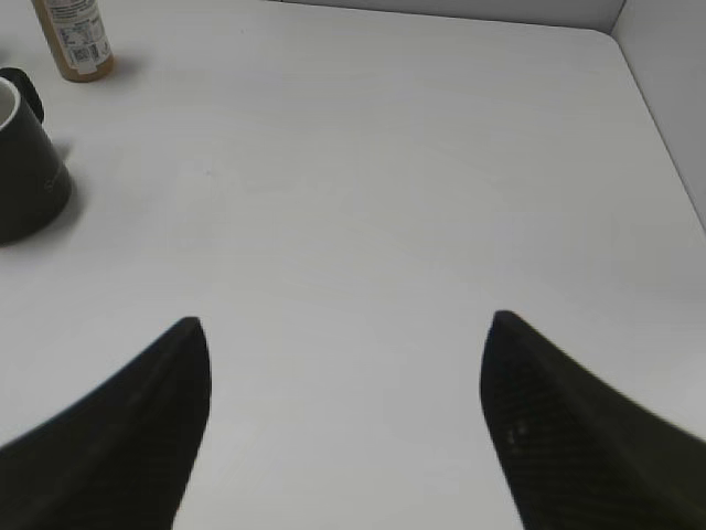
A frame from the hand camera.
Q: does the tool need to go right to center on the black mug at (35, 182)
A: No
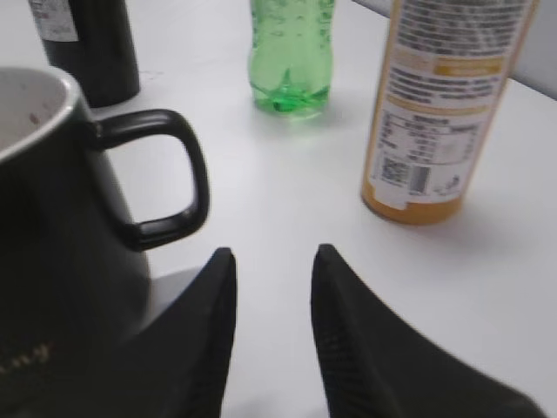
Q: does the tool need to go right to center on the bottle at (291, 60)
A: Yes
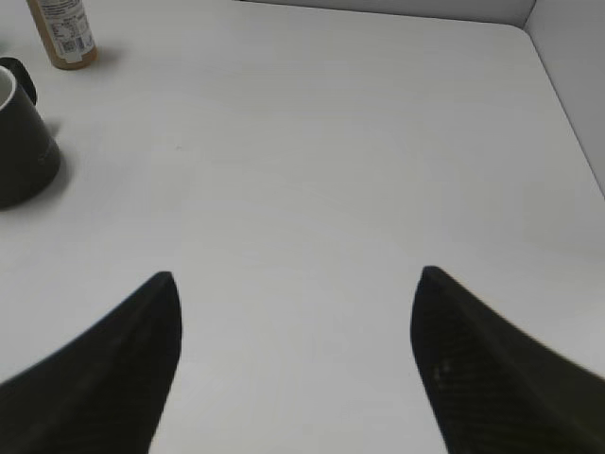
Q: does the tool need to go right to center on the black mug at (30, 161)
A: No
